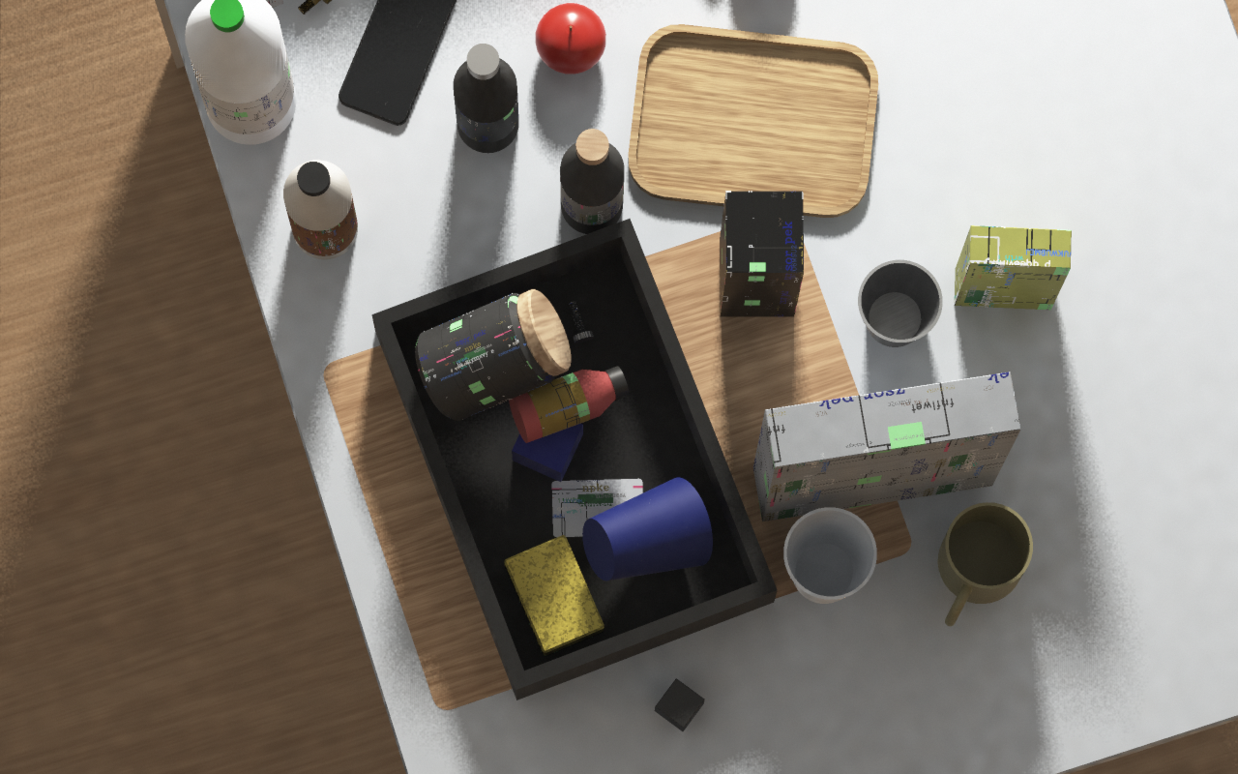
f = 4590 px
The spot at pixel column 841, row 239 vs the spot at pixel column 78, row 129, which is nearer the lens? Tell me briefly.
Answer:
The spot at pixel column 841, row 239 is closest.
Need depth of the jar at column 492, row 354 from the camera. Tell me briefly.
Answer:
13.8 ft or so.
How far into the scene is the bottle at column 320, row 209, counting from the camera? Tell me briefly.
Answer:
The camera is 13.9 ft from the bottle at column 320, row 209.
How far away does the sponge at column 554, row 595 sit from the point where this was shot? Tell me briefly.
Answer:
Approximately 14.1 ft.
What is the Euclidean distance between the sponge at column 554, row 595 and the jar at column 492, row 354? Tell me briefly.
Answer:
0.8 ft or so.
